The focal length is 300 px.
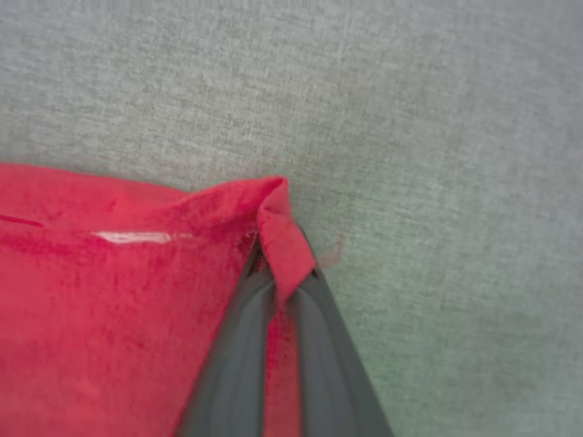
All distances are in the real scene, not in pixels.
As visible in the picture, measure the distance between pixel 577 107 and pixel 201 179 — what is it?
0.461ft

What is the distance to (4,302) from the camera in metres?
0.085

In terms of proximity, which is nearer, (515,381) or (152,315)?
(152,315)

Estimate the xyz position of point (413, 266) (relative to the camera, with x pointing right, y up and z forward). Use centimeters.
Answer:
(4.2, -1.6, 10.4)

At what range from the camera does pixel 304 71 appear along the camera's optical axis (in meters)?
0.097

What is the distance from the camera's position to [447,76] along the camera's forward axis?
0.341 ft

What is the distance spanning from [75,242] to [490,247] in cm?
13.8

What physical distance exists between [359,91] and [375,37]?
2.0cm

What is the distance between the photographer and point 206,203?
0.088 m

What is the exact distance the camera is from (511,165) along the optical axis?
10.8cm

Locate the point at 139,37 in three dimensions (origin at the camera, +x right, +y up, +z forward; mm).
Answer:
(-48, 58, 90)

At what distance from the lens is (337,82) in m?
0.099

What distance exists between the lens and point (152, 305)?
0.090 meters

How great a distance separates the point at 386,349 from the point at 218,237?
6.9cm

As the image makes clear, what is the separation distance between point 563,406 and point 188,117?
177 mm

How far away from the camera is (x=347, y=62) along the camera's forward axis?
0.099 meters

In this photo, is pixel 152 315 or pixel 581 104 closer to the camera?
pixel 152 315

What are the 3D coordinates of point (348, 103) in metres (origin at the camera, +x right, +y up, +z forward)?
(0.019, 0.038, 0.099)

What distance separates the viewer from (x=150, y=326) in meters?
0.091

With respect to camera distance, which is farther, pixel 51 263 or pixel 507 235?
pixel 507 235

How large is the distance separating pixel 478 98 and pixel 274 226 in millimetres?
86
